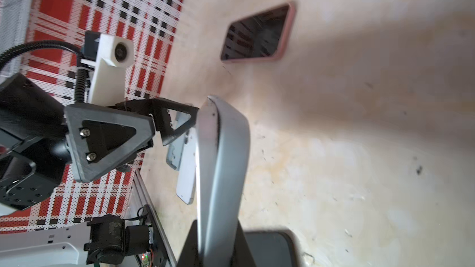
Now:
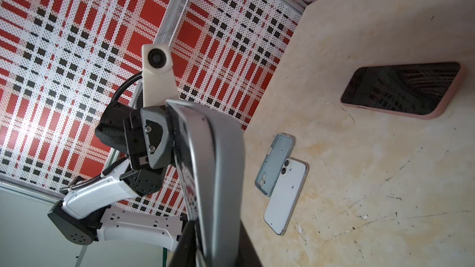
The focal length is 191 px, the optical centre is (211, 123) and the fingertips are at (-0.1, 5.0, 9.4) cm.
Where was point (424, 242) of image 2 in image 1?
[280, 169]
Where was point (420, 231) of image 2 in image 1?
[277, 160]
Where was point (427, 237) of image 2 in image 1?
[281, 164]
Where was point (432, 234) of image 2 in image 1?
[284, 160]
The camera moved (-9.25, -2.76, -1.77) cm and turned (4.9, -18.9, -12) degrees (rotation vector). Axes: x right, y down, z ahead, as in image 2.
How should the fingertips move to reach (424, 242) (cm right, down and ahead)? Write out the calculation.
In image 1: (280, 169)
Lens distortion: small
With the camera's turn undone = (280, 169) rotated by (-4.9, 18.9, 12) degrees = (351, 222)
Parallax in x = 351 − 424 = -73 px
Pixels from centre = 351 − 211 = 140 px
Depth = (focal length × move right − pixels from centre × move ahead) / parallax = (191 × (-9.25) − 140 × (-1.77)) / (-73) = (-1766.75 − (-247.8)) / (-73) = -1518.95 / (-73) = 20.8 cm
Right of the camera ≈ 23.3 cm
Down from the camera ≈ 12.3 cm
Offset = (right, down, depth) − fingertips = (23.3, 12.3, 20.8) − (-0.1, 5.0, 9.4) = (23.4, 7.3, 11.4) cm
If I closed now, would that point be between the fingertips? no
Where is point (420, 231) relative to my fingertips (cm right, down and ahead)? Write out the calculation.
In image 1: (277, 160)
Lens distortion: small
With the camera's turn undone = (277, 160) rotated by (-4.9, 18.9, 12) degrees = (348, 210)
Parallax in x = 348 − 420 = -72 px
Pixels from centre = 348 − 211 = 137 px
Depth = (focal length × move right − pixels from centre × move ahead) / parallax = (191 × (-9.25) − 137 × (-1.77)) / (-72) = (-1766.75 − (-242.49)) / (-72) = -1524.26 / (-72) = 21.2 cm
Right of the camera ≈ 23.3 cm
Down from the camera ≈ 11.3 cm
Offset = (right, down, depth) − fingertips = (23.3, 11.3, 21.2) − (-0.1, 5.0, 9.4) = (23.4, 6.3, 11.8) cm
If I closed now, would that point be between the fingertips? no
